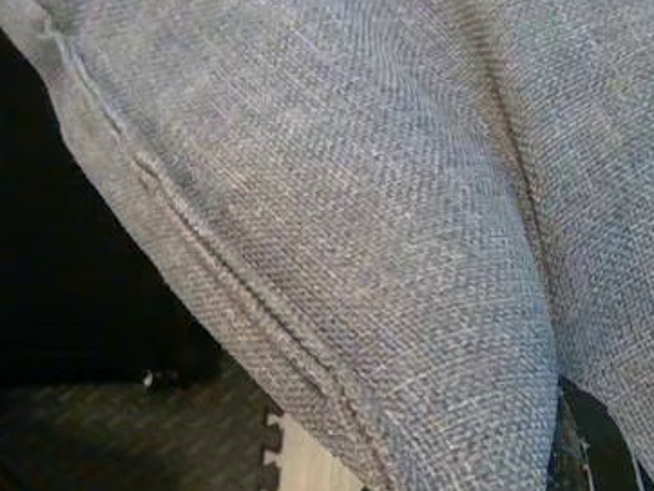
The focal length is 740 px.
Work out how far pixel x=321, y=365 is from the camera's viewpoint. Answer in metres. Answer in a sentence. Pixel x=321, y=365 sits about 0.082 meters away.
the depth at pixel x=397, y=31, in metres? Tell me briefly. Estimated at 0.120 meters.
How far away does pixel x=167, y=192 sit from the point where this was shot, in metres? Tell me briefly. Roughly 0.112 meters from the viewpoint.
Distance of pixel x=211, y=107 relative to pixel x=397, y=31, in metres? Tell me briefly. Just about 0.032 meters.
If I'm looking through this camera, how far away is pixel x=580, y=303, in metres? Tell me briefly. 0.108 meters from the camera.
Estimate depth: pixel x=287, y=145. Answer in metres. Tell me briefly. Roughly 0.104 meters from the viewpoint.
